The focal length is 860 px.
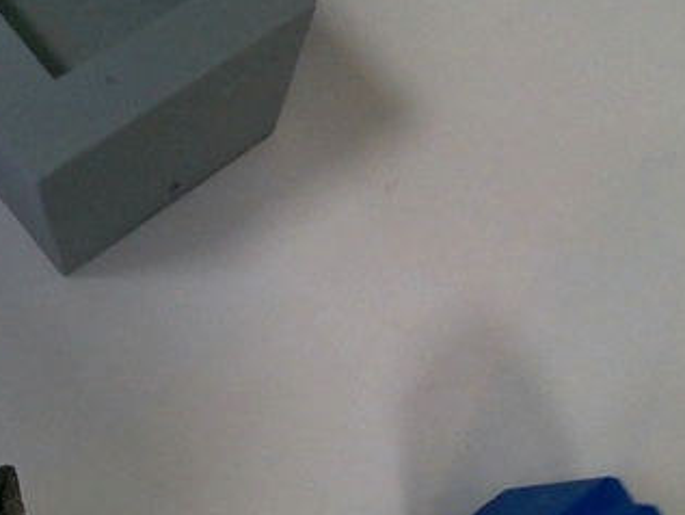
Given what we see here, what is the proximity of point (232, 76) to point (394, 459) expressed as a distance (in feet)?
0.442

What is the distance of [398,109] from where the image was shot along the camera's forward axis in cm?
33.0

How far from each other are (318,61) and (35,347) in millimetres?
148

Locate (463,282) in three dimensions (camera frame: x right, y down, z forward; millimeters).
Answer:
(43, 9, 313)

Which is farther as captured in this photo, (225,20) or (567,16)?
(567,16)

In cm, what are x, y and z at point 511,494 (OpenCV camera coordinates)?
(5.4, 7.7, 27.8)

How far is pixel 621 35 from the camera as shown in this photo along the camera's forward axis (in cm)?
36.7

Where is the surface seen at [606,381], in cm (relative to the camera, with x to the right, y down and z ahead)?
(9.5, 4.5, 31.3)

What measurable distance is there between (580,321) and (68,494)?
0.188 meters

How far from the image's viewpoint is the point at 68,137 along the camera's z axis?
0.679ft

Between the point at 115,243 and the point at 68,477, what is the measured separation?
0.078 m

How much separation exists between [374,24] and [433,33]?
0.078 feet

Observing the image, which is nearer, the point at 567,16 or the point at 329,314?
the point at 329,314

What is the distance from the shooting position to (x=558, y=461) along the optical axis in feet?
0.977

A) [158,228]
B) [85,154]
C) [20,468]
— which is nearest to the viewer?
[85,154]

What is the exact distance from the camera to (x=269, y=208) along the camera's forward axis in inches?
11.99

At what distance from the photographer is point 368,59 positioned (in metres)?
0.334

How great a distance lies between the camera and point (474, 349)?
30.5 cm

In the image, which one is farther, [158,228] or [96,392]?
[158,228]

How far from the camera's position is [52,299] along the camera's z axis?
0.902ft

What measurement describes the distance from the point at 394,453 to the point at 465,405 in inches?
1.22

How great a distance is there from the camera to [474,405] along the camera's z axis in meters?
0.297

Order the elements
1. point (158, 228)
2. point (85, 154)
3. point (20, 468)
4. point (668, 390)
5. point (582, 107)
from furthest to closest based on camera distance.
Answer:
point (582, 107), point (668, 390), point (158, 228), point (20, 468), point (85, 154)
